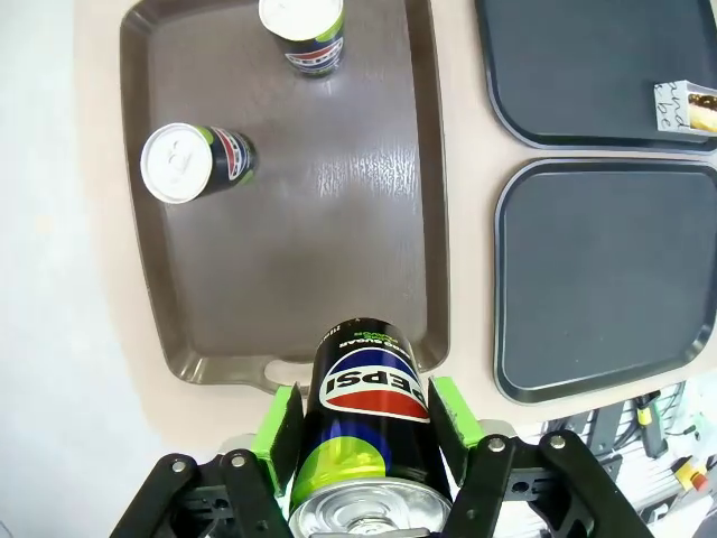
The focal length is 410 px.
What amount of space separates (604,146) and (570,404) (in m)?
0.30

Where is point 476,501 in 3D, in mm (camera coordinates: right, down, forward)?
(27, 52, 80)

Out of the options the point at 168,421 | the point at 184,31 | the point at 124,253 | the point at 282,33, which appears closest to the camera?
the point at 282,33

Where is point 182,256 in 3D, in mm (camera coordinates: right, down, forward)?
(-172, -18, 371)

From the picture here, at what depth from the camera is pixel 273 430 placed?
116 millimetres

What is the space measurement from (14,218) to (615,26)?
714 millimetres

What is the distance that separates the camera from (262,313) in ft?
1.27

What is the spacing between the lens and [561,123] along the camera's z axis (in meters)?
0.34

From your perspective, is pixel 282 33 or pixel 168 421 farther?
pixel 168 421

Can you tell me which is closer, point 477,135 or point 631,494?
point 477,135

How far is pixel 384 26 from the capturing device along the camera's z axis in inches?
12.31

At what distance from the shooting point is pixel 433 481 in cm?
9.9

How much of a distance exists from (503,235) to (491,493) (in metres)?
0.32

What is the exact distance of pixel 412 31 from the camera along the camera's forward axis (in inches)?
12.27

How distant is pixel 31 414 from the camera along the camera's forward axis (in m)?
0.52

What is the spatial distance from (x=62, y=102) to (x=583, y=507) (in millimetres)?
507

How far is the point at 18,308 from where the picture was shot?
408 mm
